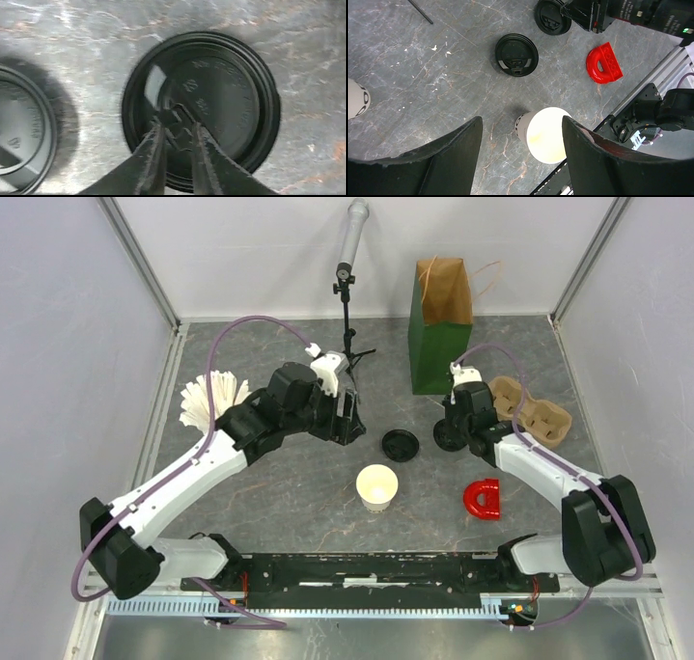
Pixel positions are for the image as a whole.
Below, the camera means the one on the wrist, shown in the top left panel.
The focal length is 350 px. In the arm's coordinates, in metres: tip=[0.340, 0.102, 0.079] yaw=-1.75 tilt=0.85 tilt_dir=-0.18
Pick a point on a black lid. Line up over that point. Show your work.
Black lid: at (229, 93)
Going straight down, the gripper lands at: (180, 119)
Offset right in the image: about 0.030 m
Offset up in the image: about 0.016 m
Image right, in the arm's axes = (cos(yaw), sin(yaw)) = (cos(-1.75), sin(-1.75)) = (-0.178, -0.984)
Image up, in the arm's axes = (-sin(yaw), cos(yaw)) = (0.984, -0.178)
Move = offset right * image right + offset up * image up = 0.030 * (-0.178, -0.984) + 0.016 * (0.984, -0.178) = (0.010, -0.032) m
Goal = tip + move = (0.340, 0.102) + (0.010, -0.032) = (0.350, 0.070) m
Length of the move = sqrt(0.010^2 + (-0.032)^2) = 0.034 m
Lined up before moving (within 0.02 m)? 0.034 >= 0.02, so no
